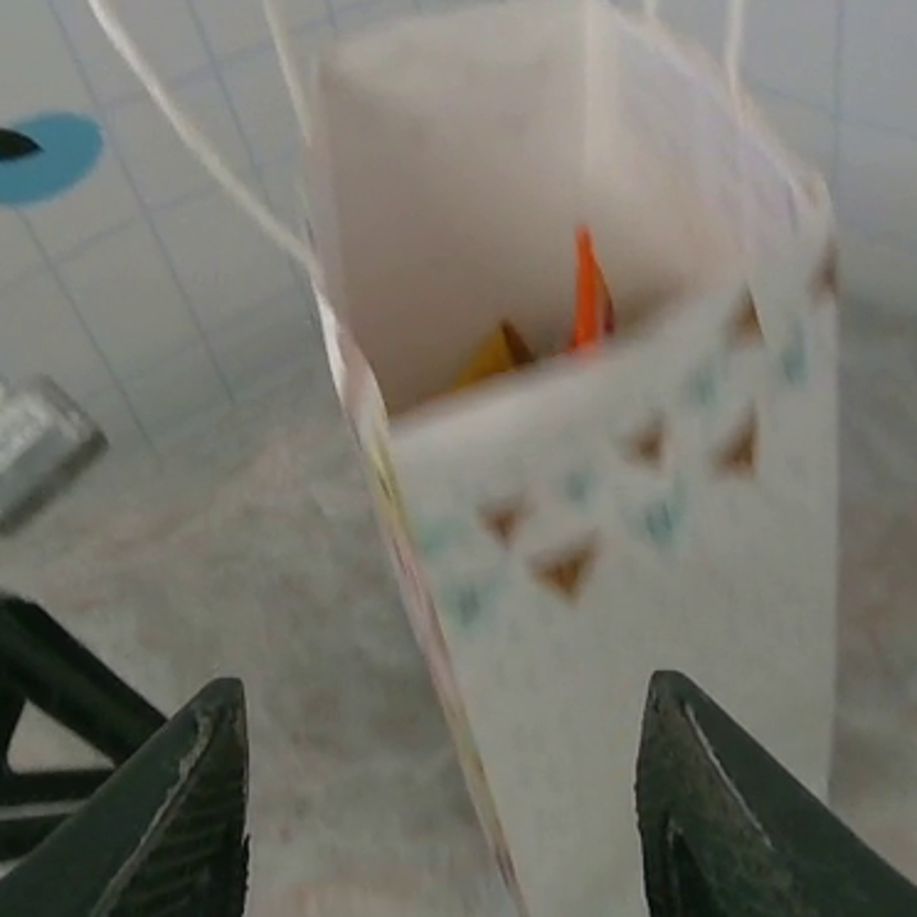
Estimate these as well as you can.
The paper bag @ (664, 521) lies to the gripper's right.
Depth-wise, along the approach, the paper bag @ (664, 521) lies in front of the fingers by 106 mm.
